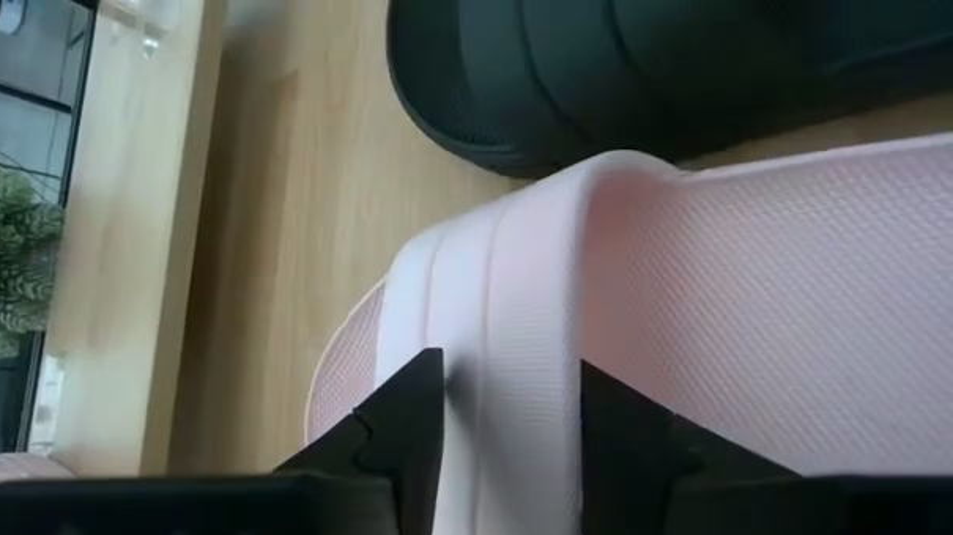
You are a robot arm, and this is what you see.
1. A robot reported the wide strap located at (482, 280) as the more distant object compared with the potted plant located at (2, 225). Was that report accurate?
no
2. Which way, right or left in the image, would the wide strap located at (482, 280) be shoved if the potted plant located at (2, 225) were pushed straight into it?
right
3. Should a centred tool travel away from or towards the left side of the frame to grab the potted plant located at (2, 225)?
towards
